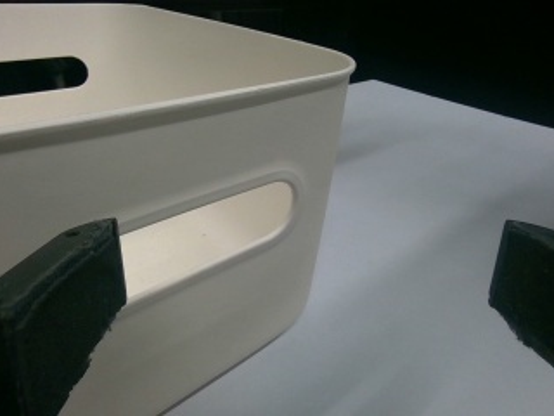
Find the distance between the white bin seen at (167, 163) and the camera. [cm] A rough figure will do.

12 centimeters

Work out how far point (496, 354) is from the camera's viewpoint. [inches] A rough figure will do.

9 inches

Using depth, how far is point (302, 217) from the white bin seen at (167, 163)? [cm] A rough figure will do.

8 centimeters

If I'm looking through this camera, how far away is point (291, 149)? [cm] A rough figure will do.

15 centimeters

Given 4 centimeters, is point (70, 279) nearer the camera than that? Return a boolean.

false

